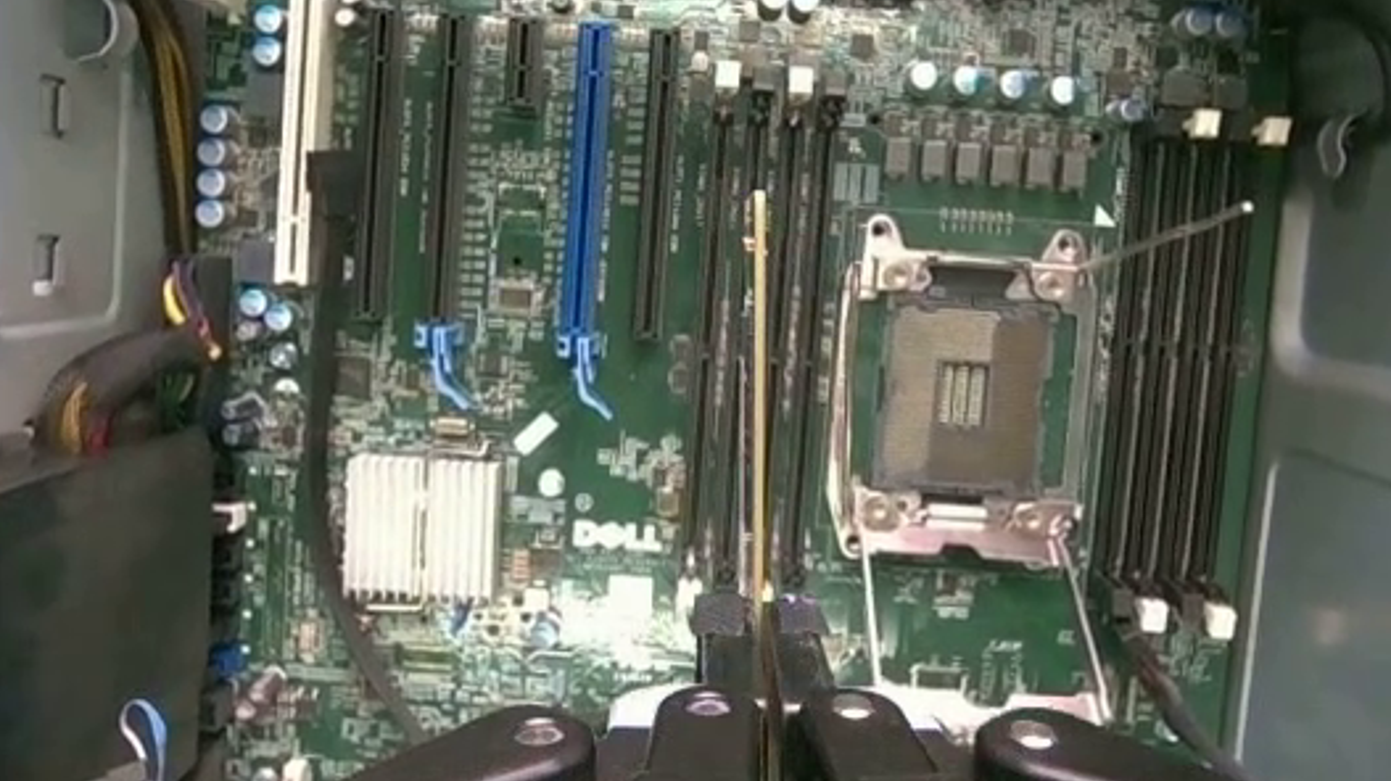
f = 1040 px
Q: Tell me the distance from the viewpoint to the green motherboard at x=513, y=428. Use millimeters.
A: Roughly 313 mm from the viewpoint.
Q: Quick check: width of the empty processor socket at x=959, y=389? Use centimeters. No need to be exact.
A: roughly 8 cm
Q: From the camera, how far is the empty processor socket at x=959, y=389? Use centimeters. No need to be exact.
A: I'd estimate 31 cm.
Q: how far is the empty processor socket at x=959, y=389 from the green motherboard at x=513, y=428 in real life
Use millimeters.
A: Looks like 134 mm.
